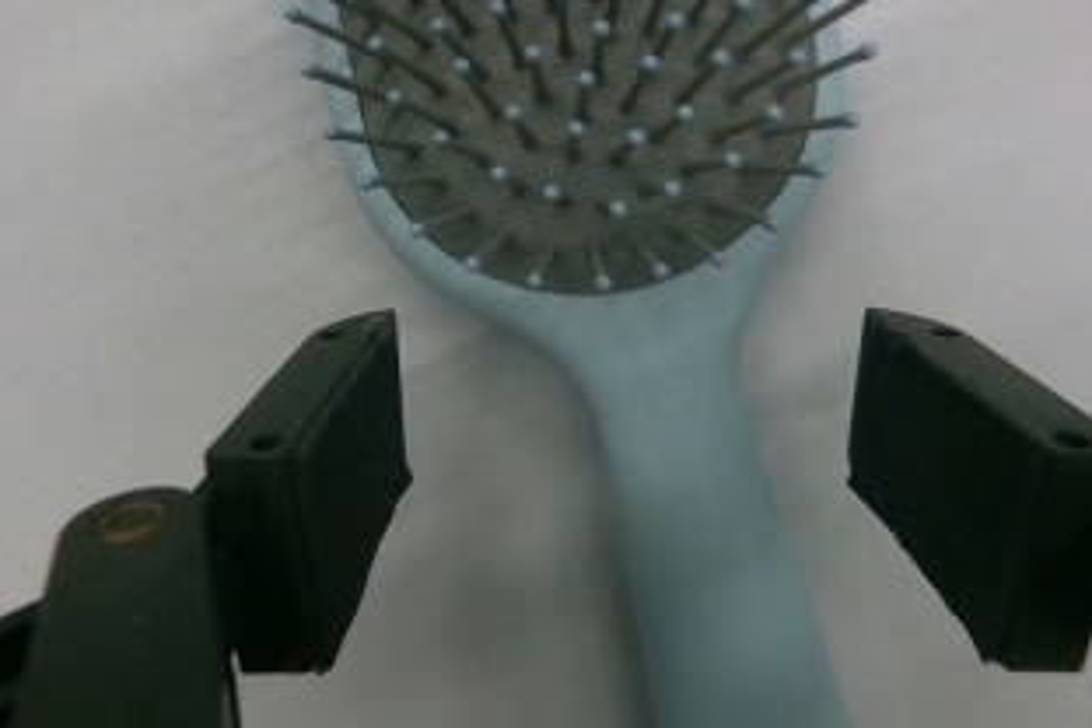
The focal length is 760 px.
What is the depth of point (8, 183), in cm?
12.3
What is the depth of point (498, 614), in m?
0.120
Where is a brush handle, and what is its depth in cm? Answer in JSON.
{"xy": [729, 628], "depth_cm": 8.8}
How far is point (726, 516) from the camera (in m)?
0.089
